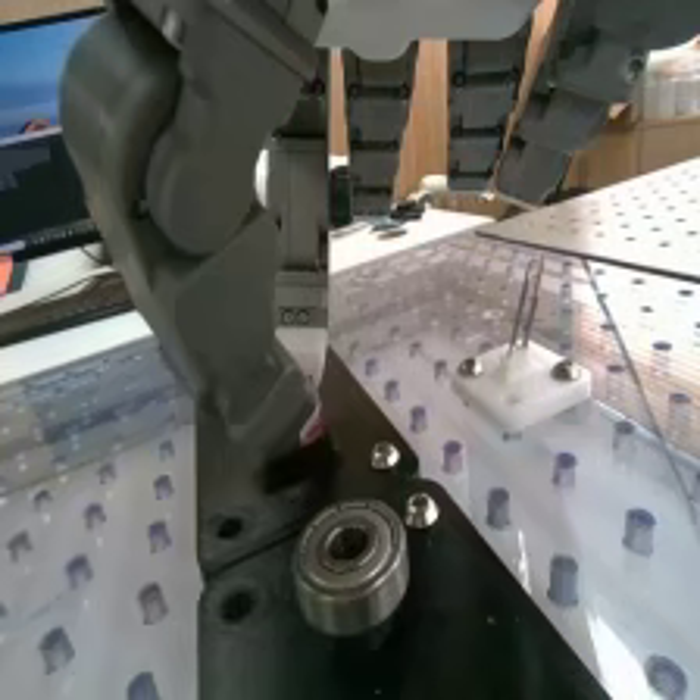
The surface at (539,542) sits 11.2 cm from the camera.
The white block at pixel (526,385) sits 15.8 cm from the camera.
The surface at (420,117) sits 276.6 cm from the camera.
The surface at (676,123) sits 220.6 cm from the camera.
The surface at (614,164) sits 261.4 cm from the camera.
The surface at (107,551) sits 14.3 cm from the camera.
